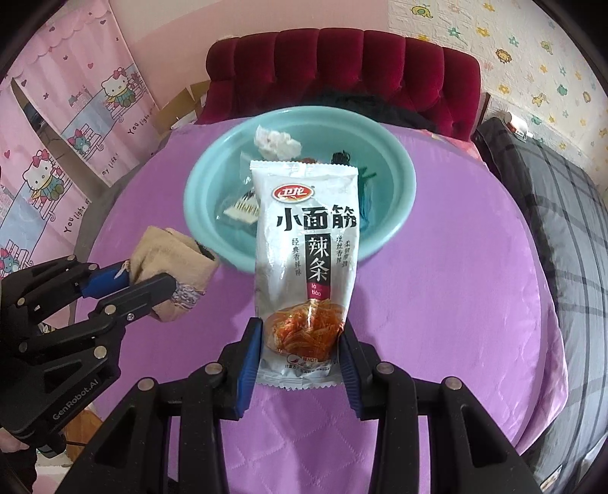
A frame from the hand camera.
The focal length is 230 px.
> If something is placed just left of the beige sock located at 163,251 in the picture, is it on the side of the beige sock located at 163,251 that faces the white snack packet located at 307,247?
No.
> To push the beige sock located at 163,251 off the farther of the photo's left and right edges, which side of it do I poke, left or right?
Left.
